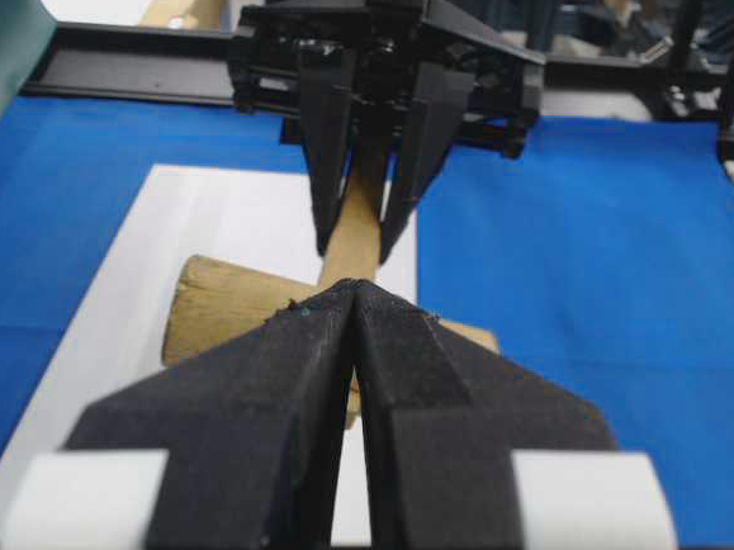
[request] Distance between the spot at 133,46 and the spot at 645,155 please
Use millimetres. Return JSON.
[reply] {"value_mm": 550}
[request] I want to know how far the spot at 732,212 is from the spot at 600,118. Use millimetres. Return JSON.
[reply] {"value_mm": 165}
[request] Looking at this photo, what's the depth of the spot at 658,55? Use millimetres. Return JSON.
[reply] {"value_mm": 916}
[request] How much distance separates the camera from the spot at 600,118? Use millimetres. Return JSON.
[reply] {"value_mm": 784}
[request] Camera-to-spot at 645,155 range? Use millimetres. Return JSON.
[reply] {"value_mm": 750}
